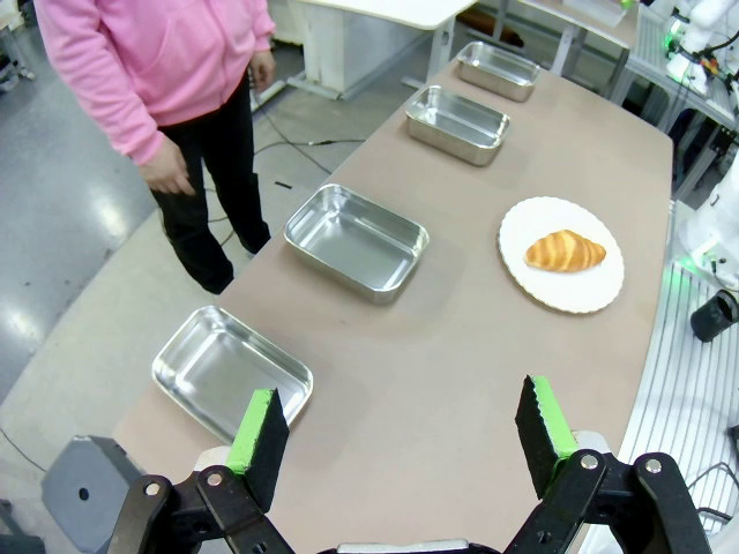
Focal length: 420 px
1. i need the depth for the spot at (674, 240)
~86.6 cm
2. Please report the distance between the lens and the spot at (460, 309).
~58.2 cm
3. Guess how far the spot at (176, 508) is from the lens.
~8.5 cm
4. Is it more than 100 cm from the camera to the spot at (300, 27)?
Yes
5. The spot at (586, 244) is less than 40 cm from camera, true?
No
